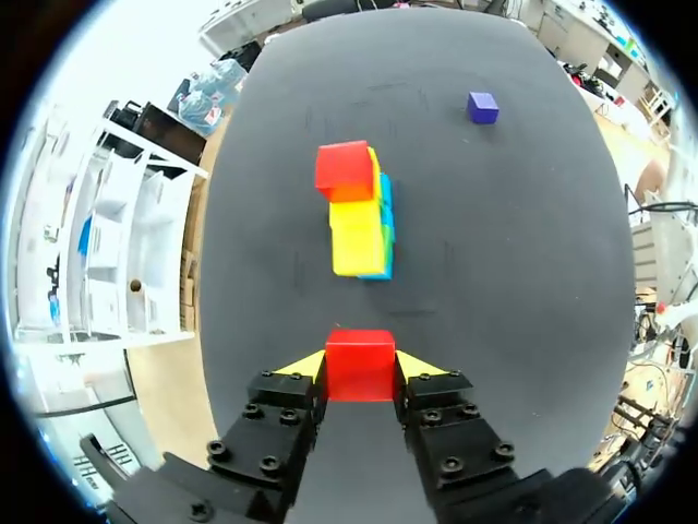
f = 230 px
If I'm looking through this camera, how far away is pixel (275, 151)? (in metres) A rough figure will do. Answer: 0.28 m
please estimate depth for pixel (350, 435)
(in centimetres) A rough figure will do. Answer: 22 cm
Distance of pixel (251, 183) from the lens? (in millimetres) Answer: 286 mm
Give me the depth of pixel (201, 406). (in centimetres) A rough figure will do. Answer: 117 cm
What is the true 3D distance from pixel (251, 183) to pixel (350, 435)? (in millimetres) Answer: 357 mm
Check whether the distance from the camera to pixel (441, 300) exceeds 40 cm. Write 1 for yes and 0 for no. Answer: 0
